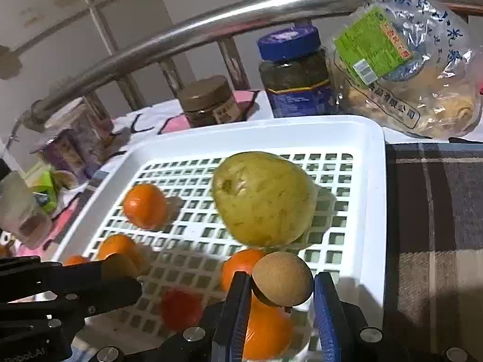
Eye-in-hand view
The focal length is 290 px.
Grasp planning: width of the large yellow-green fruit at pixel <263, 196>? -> 2.6 inches
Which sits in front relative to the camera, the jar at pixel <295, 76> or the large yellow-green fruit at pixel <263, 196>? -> the large yellow-green fruit
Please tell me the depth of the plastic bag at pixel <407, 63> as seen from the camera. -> 9.3 inches
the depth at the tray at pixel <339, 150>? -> 10.6 inches
